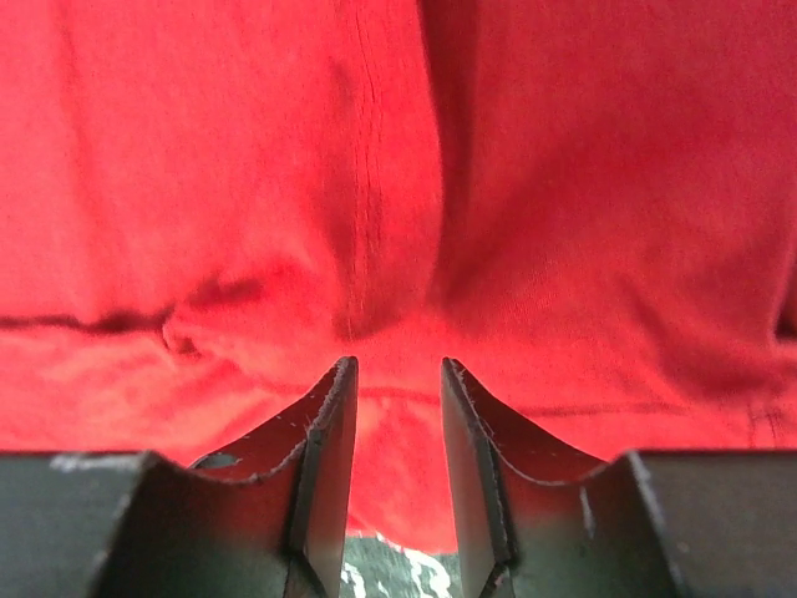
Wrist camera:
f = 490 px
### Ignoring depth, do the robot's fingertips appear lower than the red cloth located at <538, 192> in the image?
Yes.

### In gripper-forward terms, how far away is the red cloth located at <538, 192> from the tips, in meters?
0.027 meters along the approach axis.

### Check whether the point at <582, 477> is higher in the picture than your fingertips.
No.

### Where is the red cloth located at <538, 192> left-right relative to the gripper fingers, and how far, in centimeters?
3.8 centimeters right.

